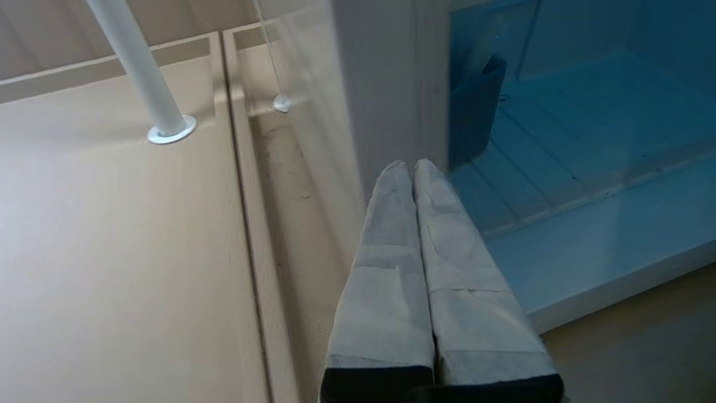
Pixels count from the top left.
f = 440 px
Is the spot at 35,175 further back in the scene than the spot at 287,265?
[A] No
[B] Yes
B
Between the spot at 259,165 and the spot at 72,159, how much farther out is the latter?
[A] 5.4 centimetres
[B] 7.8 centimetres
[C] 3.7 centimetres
B
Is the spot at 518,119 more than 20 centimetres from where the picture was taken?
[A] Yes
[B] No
A
